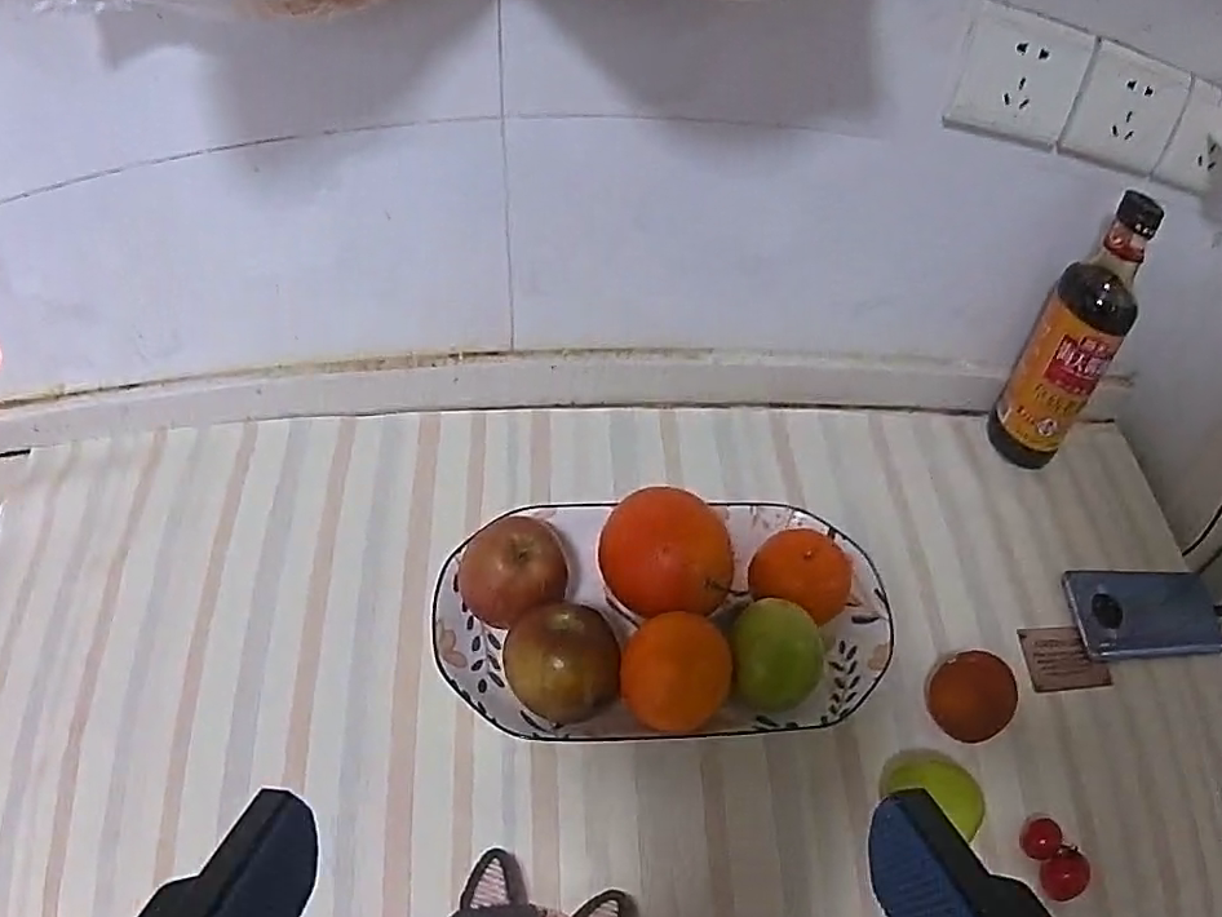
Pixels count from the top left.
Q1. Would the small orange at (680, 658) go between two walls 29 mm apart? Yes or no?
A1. No.

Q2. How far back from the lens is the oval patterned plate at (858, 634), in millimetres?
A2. Roughly 470 mm.

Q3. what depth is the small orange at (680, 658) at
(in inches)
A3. Roughly 15.8 in.

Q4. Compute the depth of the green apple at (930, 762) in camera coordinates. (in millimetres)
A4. Roughly 405 mm.

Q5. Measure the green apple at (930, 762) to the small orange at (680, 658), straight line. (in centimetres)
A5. Roughly 15.7 cm.

